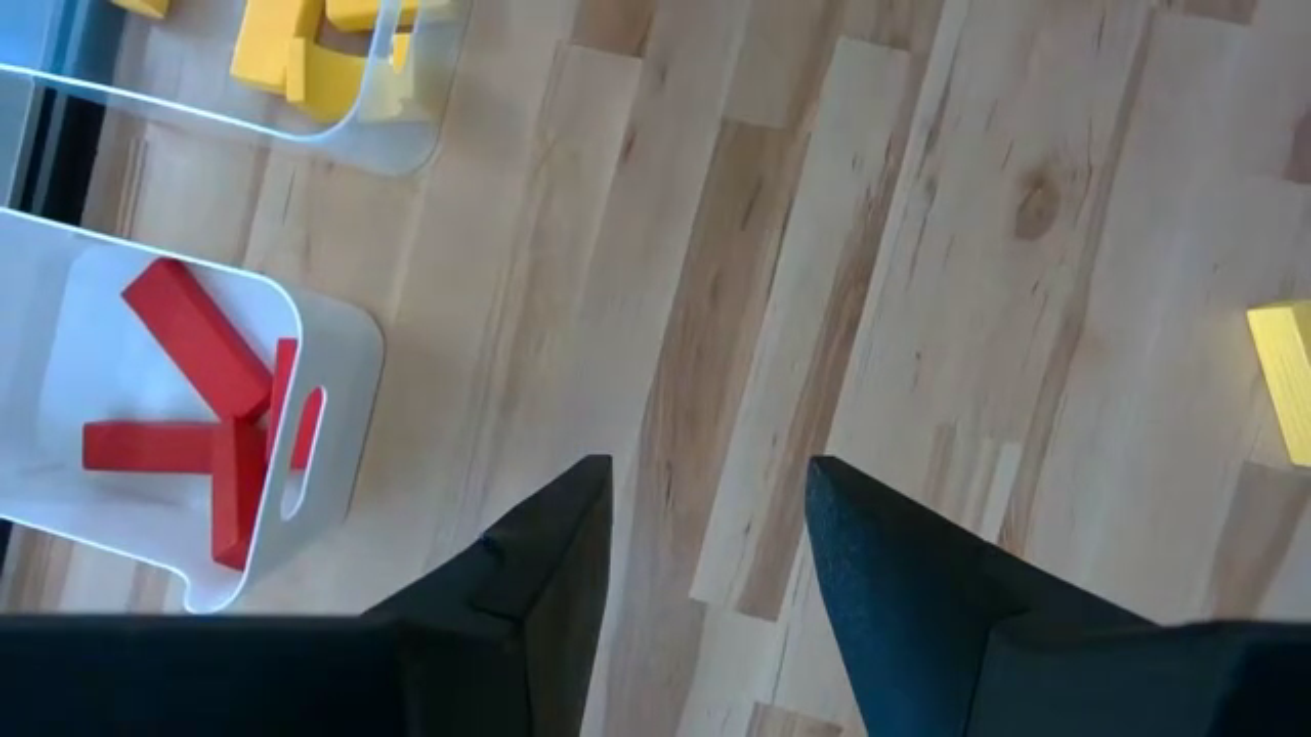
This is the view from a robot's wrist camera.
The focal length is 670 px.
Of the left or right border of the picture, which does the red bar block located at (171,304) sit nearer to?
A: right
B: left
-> B
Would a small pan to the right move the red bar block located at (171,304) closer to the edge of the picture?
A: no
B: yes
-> B
